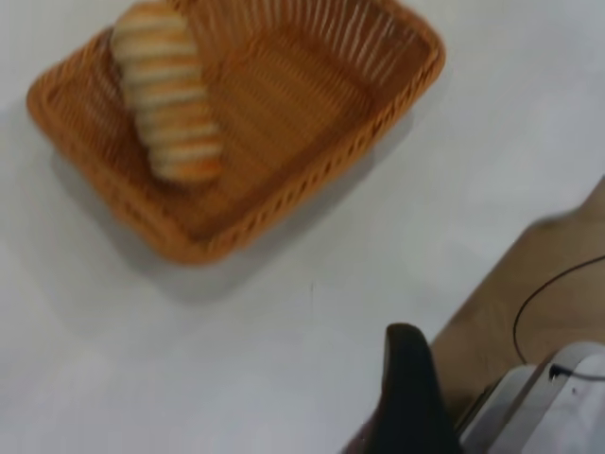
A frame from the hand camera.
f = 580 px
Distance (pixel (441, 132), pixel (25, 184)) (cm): 33.1
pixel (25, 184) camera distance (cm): 42.4
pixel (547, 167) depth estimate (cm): 48.7
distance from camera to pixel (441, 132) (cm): 49.6
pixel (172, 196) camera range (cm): 43.8
